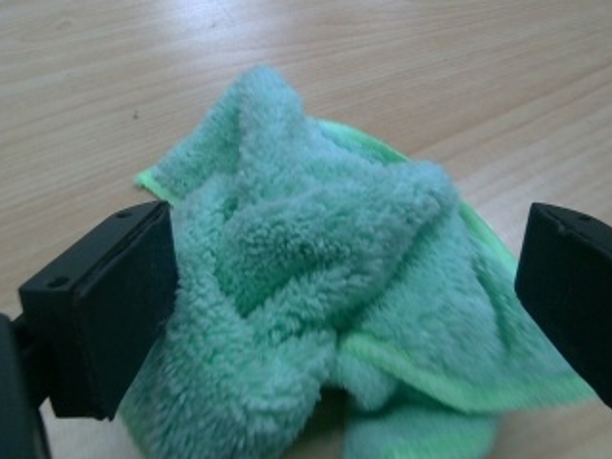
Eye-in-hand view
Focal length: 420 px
Of the point at 607,109 and the point at 245,297, the more remote from the camera is the point at 607,109.
The point at 81,146 appears at a camera distance of 18.6 cm.
The z-distance from the camera to the point at 513,186 is 17.7 cm.
Of the point at 421,43 and the point at 184,115, the camera is farther from the point at 421,43.
The z-distance from the camera to the point at 161,75 is 21.2 cm.
The 3D distance between the point at 607,109 and the point at 421,43 comes to 10.1 cm.
